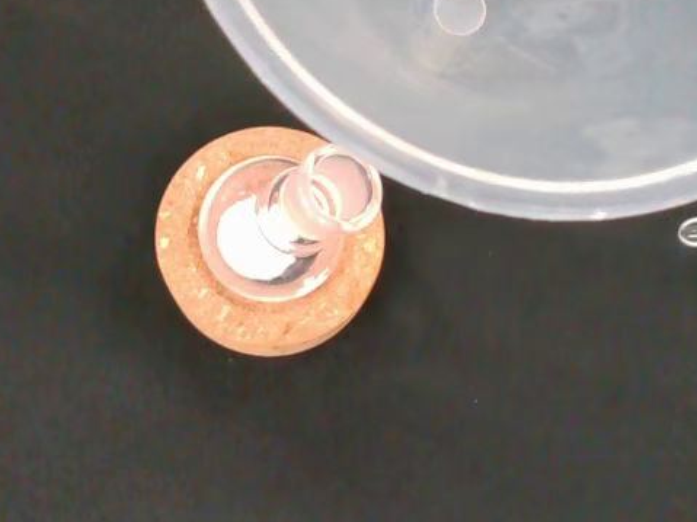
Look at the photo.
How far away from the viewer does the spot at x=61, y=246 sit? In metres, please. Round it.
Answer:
0.33 metres.
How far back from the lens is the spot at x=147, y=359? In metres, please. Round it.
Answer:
0.32 metres.
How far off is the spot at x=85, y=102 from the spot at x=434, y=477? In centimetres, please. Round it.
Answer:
19 centimetres.
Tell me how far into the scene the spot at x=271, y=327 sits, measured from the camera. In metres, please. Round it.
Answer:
0.31 metres.
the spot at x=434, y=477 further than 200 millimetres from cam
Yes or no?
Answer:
Yes.
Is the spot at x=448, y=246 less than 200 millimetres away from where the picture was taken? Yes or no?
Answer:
No.
